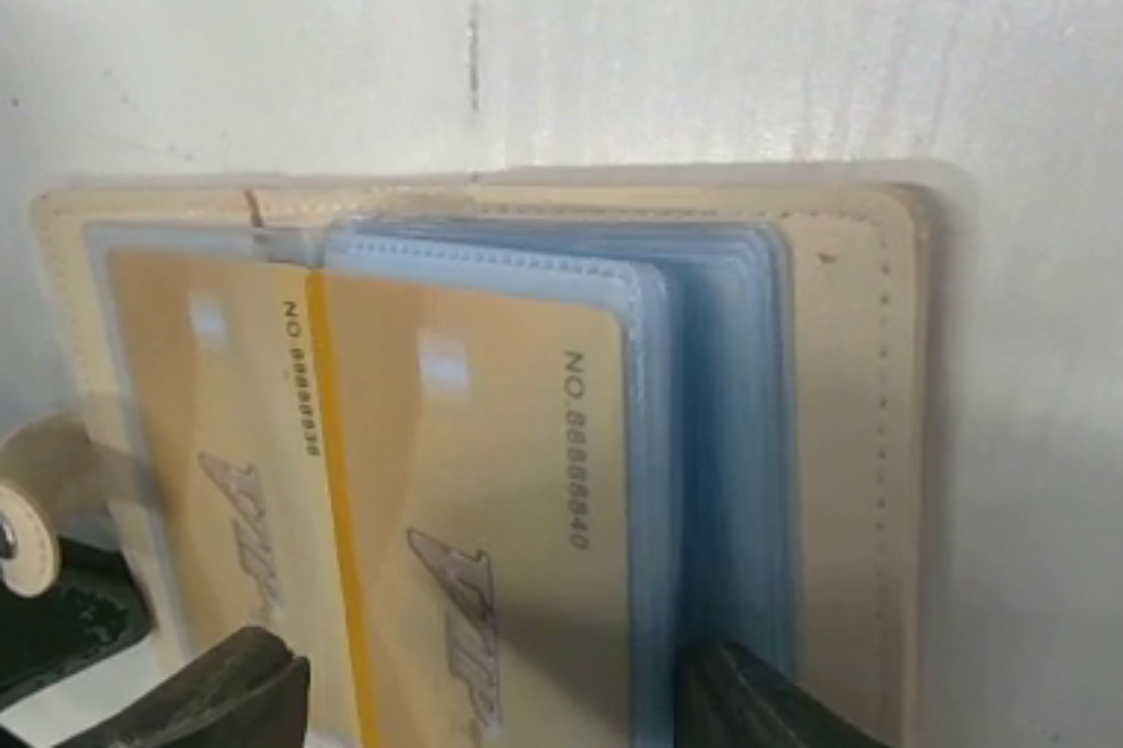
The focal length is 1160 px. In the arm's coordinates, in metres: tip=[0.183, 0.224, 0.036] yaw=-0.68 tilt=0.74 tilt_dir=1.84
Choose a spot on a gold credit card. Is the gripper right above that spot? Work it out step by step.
Gold credit card: pixel (474, 400)
Spot straight below the gripper: (519, 627)
Gap right in the picture ≈ -0.008 m
Gap up in the picture ≈ 0.031 m
Picture right, in the arm's axes = (cos(yaw), sin(yaw)) = (cos(-0.68), sin(-0.68)) = (0.778, -0.629)
Picture up, in the arm's axes = (-sin(yaw), cos(yaw)) = (0.629, 0.778)
Move = gap right * picture right + gap up * picture up = -0.008 * (0.778, -0.629) + 0.031 * (0.629, 0.778) = (0.013, 0.029) m
Target = tip + move = (0.183, 0.224) + (0.013, 0.029) = (0.196, 0.253) m
Length of the move = sqrt(0.013^2 + 0.029^2) = 0.032 m
Lined up (within 0.02 m)? 0.032 >= 0.02, so no
